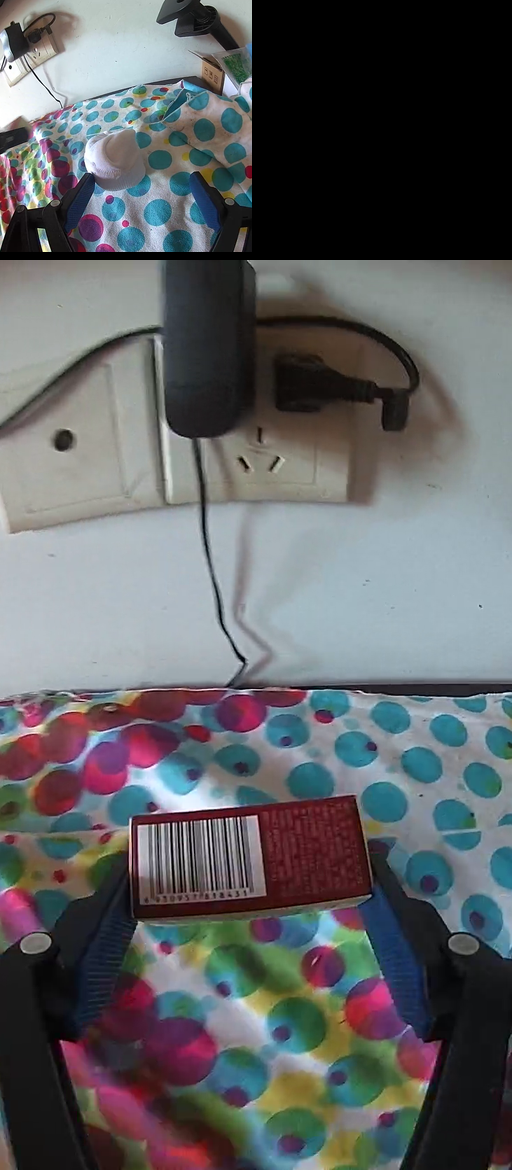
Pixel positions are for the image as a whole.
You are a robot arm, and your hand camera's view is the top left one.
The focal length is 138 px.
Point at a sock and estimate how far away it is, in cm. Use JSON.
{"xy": [115, 159], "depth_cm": 10.5}
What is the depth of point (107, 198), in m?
0.122
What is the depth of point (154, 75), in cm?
23.9
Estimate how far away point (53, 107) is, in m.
0.270
